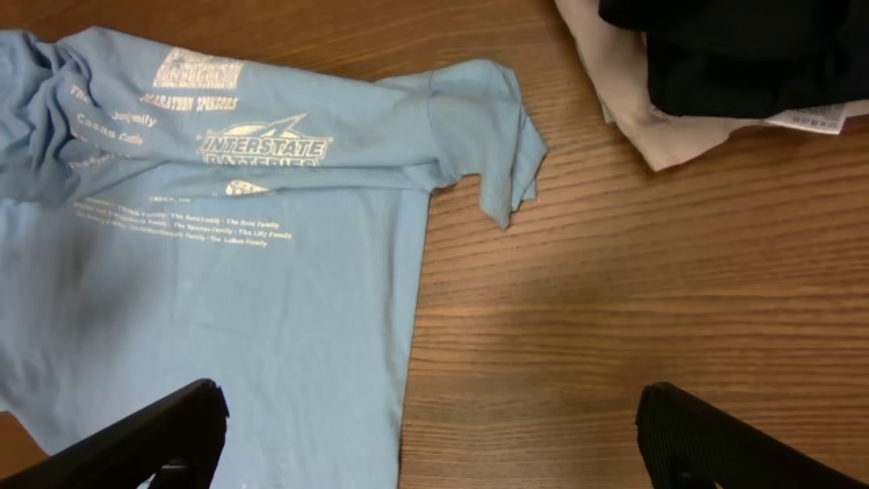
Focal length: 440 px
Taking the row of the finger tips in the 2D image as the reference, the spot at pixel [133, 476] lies below it.
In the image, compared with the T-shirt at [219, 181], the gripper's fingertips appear lower.
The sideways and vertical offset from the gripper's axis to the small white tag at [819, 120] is 21.5 centimeters right and 3.2 centimeters up.
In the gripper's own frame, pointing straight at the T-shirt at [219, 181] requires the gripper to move down.
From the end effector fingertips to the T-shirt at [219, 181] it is 37.7 centimeters.
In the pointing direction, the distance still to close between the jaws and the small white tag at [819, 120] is 17.8 centimeters.
